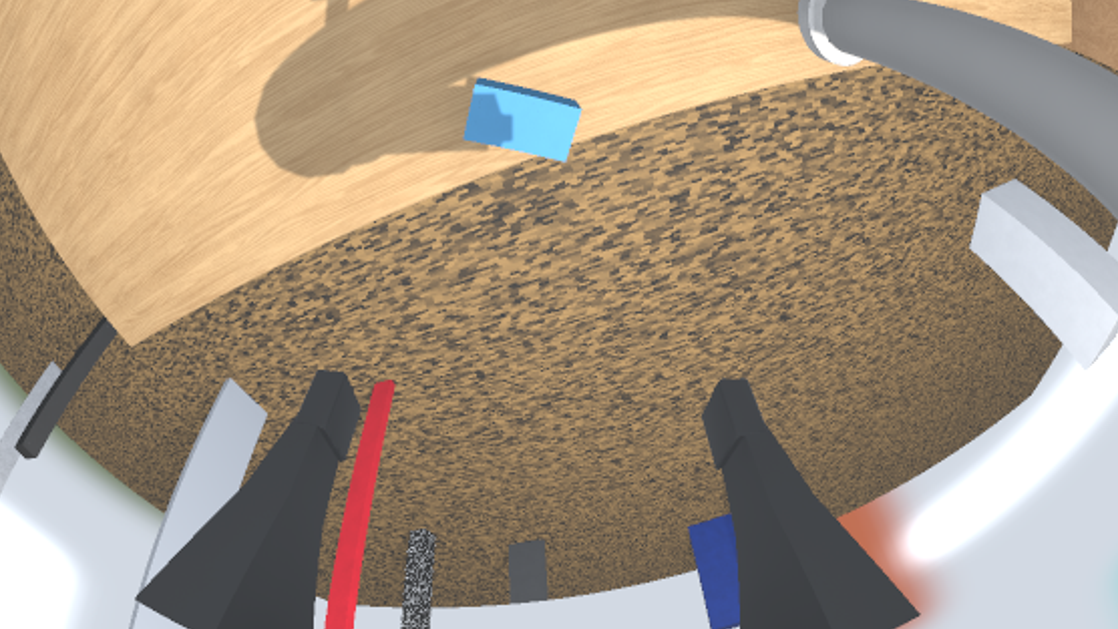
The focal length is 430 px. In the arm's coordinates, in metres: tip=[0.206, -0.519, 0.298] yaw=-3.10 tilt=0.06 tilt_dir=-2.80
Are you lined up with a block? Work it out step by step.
Block: at (521, 119)
Where the gripper would land: (517, 131)
Gap right in the image ≈ 0.003 m
Gap up in the image ≈ 0.010 m
Image right, in the arm's axes = (cos(yaw), sin(yaw)) = (cos(-3.10), sin(-3.10)) = (-0.999, -0.042)
Image up, in the arm's axes = (-sin(yaw), cos(yaw)) = (0.042, -0.999)
Move = gap right × image right + gap up × image up = 0.003 × (-0.999, -0.042) + 0.010 × (0.042, -0.999) = (-0.003, -0.010) m
New position = tip + move = (0.206, -0.519) + (-0.003, -0.010) = (0.203, -0.529) m
Length of the move = √((-0.003)² + (-0.010)²) = 0.010 m
Lined up (within 0.02 m)? 0.010 < 0.02, so yes
